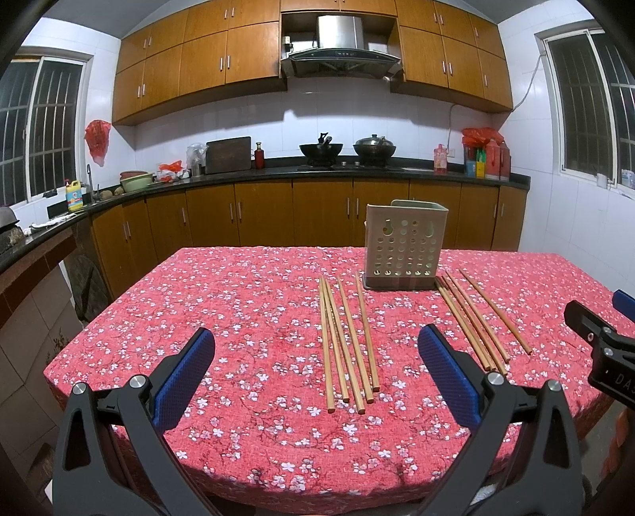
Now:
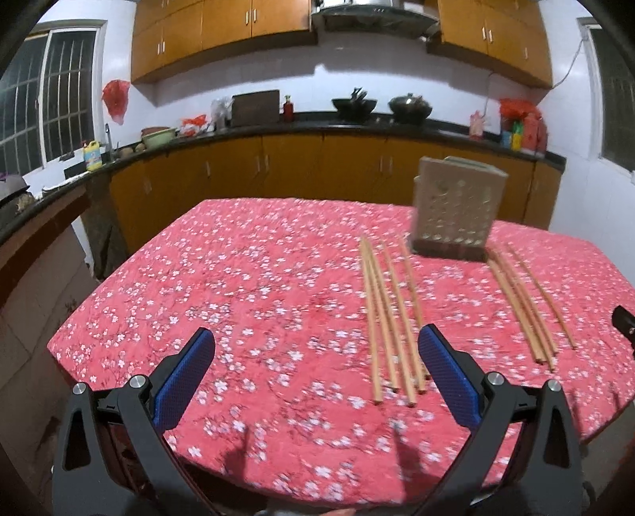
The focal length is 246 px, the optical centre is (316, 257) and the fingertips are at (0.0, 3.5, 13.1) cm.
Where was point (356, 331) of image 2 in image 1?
[313, 356]
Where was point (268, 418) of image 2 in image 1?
[241, 426]
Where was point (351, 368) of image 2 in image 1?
[309, 385]
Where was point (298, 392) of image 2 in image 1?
[265, 405]
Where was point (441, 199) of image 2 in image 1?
[388, 239]
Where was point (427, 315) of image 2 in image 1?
[377, 340]
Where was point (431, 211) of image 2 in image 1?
[379, 251]
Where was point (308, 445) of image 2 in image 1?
[274, 445]
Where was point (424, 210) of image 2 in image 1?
[373, 251]
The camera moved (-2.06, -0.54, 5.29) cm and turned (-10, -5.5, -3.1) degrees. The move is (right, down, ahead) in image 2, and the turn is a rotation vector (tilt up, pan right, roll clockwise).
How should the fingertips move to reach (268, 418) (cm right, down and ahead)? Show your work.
In image 1: (241, 426)
Lens distortion: too large to triangulate
Depth ≈ 15.4 cm
Right of the camera ≈ -3.7 cm
Down from the camera ≈ 12.1 cm
Offset = (right, down, depth) - fingertips = (-3.7, 12.1, 15.4) - (0.0, 3.5, 13.1) = (-3.7, 8.6, 2.3) cm
Between the fingers? no
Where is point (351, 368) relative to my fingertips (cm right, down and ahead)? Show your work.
In image 1: (309, 385)
Lens distortion: too large to triangulate
Depth ≈ 19.4 cm
Right of the camera ≈ 3.0 cm
Down from the camera ≈ 9.4 cm
Offset = (right, down, depth) - fingertips = (3.0, 9.4, 19.4) - (0.0, 3.5, 13.1) = (3.0, 5.9, 6.3) cm
Between the fingers? no
